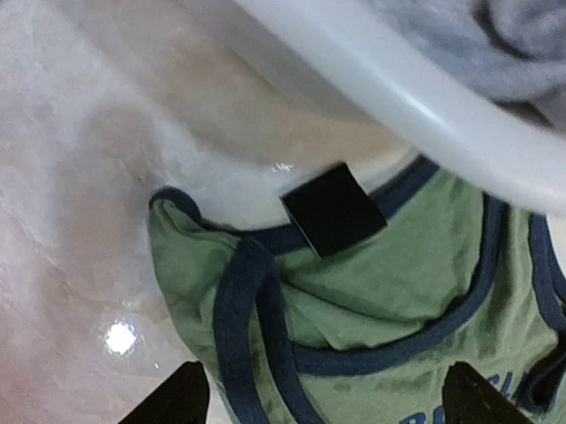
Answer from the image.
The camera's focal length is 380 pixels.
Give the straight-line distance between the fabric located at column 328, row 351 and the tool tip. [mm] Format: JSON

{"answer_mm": 123}

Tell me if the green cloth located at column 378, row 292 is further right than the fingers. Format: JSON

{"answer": true}

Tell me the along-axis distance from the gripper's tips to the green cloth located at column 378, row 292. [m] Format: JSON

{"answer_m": 0.11}

